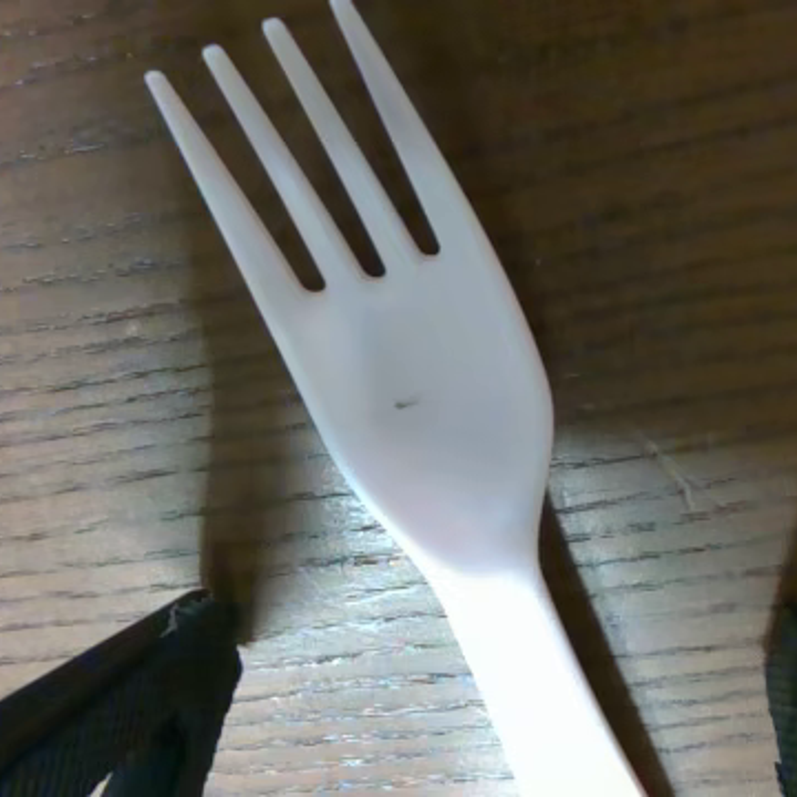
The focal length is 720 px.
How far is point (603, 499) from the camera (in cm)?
8.6
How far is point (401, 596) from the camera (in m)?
0.095
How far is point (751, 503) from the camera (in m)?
0.086
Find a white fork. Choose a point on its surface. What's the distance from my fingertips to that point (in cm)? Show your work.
Where the fingertips would meet: at (490, 659), depth: about 9.5 cm
White fork: at (406, 350), depth: about 7.8 cm
Forward = object depth - fingertip depth = 7.8 - 9.5 = -1.7 cm
Right of the fingertips: about -0.9 cm
Down from the fingertips: about -4.0 cm
Straight-line distance = sqrt(forward^2 + right^2 + down^2) = sqrt((-1.7)^2 + (-0.9)^2 + (-4.0)^2) = 4.4 cm
